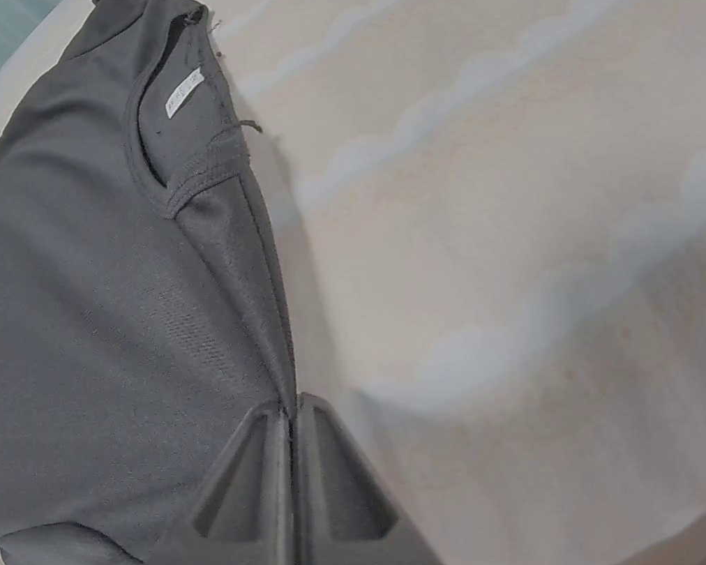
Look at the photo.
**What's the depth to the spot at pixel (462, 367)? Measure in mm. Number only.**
97

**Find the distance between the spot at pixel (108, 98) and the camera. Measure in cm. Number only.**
19

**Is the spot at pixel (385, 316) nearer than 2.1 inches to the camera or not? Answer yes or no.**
No

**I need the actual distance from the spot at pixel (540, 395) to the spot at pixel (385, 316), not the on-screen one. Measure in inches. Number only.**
2

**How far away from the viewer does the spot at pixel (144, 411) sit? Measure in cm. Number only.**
11

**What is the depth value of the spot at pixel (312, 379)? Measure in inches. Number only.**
4

